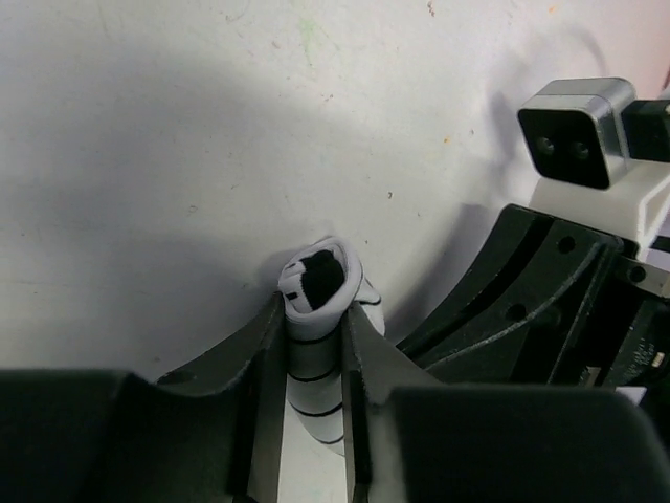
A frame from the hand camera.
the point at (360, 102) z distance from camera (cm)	15.2
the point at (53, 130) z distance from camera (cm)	9.4
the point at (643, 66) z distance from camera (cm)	34.8
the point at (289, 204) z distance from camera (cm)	14.4
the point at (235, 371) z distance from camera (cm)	7.9
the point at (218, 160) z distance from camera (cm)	12.2
